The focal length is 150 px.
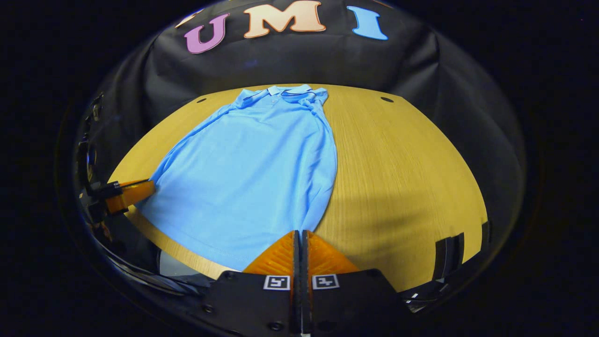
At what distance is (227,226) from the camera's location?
5.92 inches

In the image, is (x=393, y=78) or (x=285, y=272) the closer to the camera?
(x=285, y=272)

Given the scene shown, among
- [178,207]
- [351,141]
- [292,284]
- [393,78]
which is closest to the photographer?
[292,284]

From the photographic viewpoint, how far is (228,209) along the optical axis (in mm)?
166

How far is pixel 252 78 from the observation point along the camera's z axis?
21.76 inches

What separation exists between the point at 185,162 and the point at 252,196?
174mm

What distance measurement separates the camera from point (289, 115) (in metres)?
0.322

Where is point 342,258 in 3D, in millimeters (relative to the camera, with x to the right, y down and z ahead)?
(32, 74, 92)

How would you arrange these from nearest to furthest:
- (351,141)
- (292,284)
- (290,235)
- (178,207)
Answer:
(292,284) < (290,235) < (178,207) < (351,141)

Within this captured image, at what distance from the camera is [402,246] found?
0.399ft

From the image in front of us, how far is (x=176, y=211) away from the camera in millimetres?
156

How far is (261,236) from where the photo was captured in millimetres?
143

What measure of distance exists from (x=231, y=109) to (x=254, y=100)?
81 millimetres

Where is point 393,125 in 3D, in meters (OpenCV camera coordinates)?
(0.233, -0.133, 0.303)

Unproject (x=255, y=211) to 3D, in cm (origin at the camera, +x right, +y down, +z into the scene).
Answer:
(-5.2, 5.3, 16.5)

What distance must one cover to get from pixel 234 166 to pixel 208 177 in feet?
0.154

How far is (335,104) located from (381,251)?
0.411m

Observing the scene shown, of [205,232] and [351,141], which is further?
[351,141]

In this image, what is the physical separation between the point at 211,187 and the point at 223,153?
8.2 cm

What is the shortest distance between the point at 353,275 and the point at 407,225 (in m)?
0.129

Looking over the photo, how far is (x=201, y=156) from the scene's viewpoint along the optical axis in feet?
0.772

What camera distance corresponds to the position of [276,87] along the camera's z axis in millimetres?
477

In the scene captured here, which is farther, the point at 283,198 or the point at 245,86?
the point at 245,86
